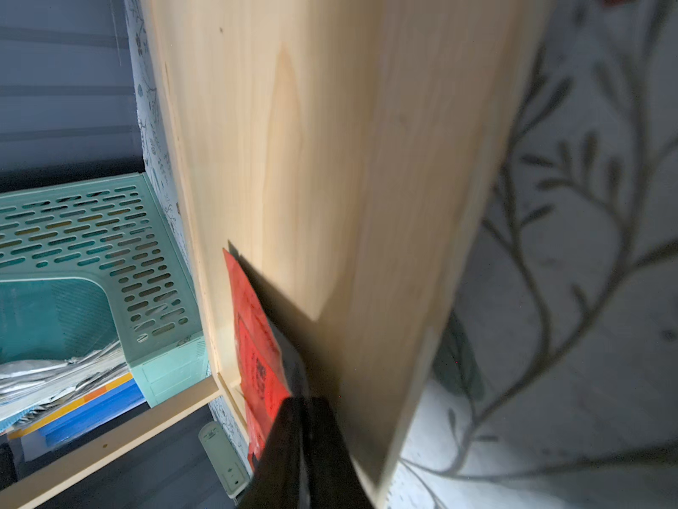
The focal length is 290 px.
Operator: How far back from the lens is the point at (340, 391), in cm? Tell me briefly.
Robot: Close to 8.7 cm.
Operator: Is the point at (535, 202) farther from the camera than the point at (180, 62), or is it the other way around? Answer in a sentence.
Robot: I'd go with the point at (180, 62).
Operator: Depth-wise, which is further back, the point at (179, 289) or the point at (491, 394)? Answer in a sentence.
Robot: The more distant is the point at (179, 289).
Operator: Please report the distance between the lens and the point at (463, 285). [cm] Answer in a sentence.
Robot: The camera is 7.5 cm from the point at (463, 285).
Operator: What's the camera depth reading for the point at (321, 309), in cm? Answer in a sentence.
Robot: The camera is 8.4 cm from the point at (321, 309).
